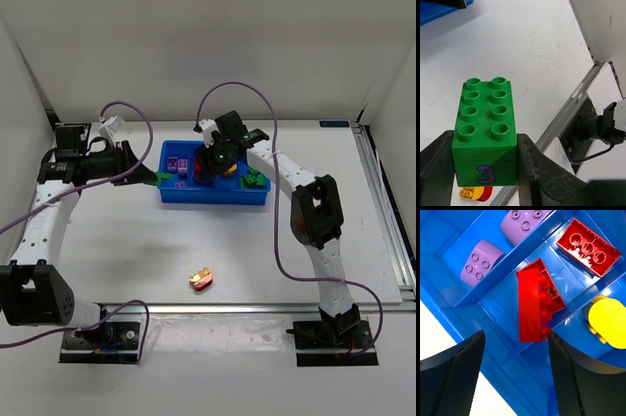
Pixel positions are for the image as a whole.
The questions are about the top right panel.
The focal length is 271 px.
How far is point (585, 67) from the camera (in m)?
0.79
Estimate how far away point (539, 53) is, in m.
0.64
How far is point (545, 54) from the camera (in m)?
0.65
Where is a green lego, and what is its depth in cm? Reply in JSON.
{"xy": [485, 126], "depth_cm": 13.9}
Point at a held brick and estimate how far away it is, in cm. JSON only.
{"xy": [485, 140], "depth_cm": 13.1}
